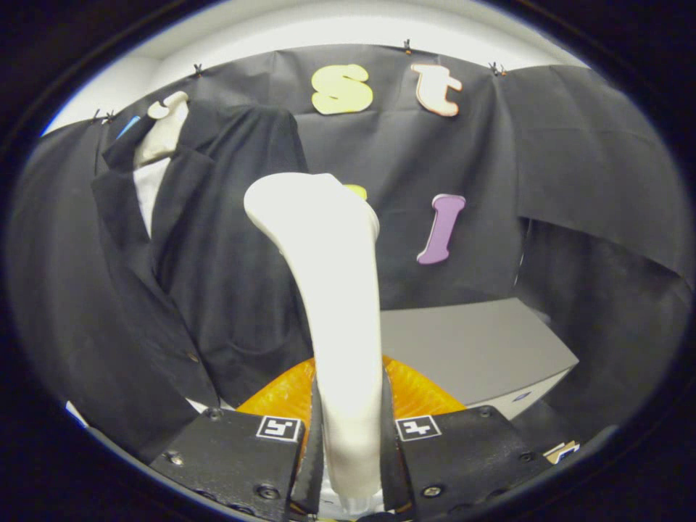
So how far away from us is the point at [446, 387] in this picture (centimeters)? 31.8 cm
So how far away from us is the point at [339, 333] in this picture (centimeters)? 11.0 cm
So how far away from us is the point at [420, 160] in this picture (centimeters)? 66.2 cm
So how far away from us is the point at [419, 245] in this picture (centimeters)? 79.2 cm
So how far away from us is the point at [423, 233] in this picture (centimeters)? 77.2 cm
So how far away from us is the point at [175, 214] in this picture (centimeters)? 23.8 cm
